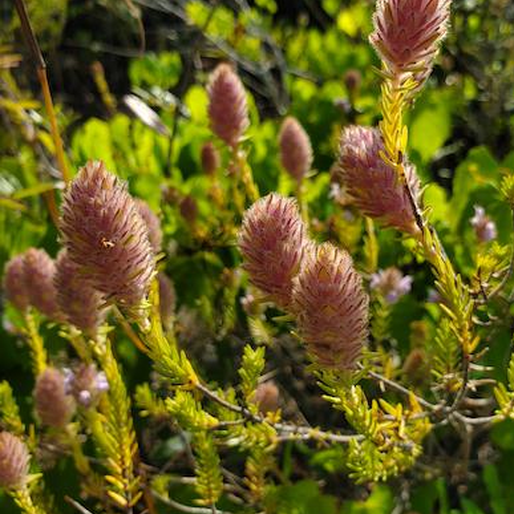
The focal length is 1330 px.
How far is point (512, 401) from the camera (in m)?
0.335
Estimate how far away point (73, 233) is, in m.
0.304
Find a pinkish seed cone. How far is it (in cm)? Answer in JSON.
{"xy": [108, 235], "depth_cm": 30.4}
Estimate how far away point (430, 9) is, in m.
0.288
